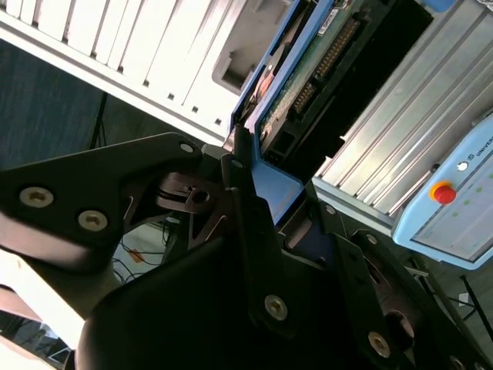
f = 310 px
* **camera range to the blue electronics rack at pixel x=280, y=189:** 13.8 cm
